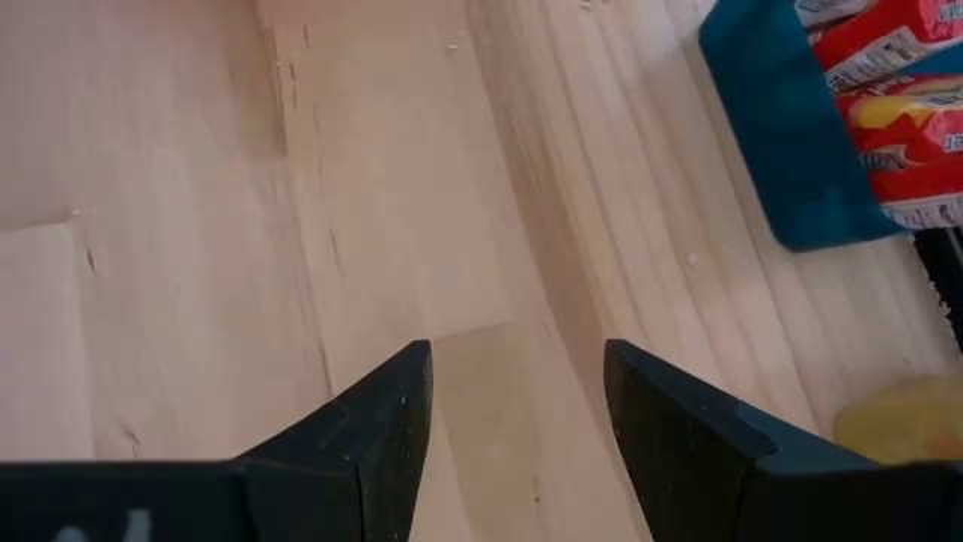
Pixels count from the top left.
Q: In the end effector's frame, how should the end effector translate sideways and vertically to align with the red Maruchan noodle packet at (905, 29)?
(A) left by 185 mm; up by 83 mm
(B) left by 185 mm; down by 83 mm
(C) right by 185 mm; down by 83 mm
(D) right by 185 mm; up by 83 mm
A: D
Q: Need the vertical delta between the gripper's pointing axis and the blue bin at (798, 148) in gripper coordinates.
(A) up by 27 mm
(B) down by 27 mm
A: A
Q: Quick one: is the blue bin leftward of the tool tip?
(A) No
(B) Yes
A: A
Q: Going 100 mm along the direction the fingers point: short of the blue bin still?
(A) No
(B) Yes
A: B
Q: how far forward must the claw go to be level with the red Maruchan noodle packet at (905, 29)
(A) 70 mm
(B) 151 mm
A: B
